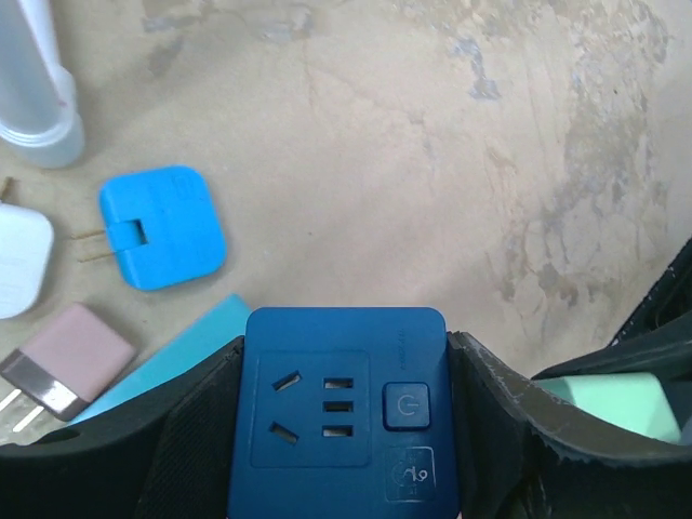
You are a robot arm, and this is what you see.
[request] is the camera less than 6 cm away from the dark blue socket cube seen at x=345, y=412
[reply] No
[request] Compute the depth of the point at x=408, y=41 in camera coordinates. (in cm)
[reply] Somewhere near 35.9 cm.
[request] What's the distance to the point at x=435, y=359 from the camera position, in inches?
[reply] The point at x=435, y=359 sits about 5.0 in away.
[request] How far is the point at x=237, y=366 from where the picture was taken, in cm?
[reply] I'd estimate 12.7 cm.
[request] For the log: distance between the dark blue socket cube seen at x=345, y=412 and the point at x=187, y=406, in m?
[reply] Approximately 0.043 m.
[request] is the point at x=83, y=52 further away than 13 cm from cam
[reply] Yes
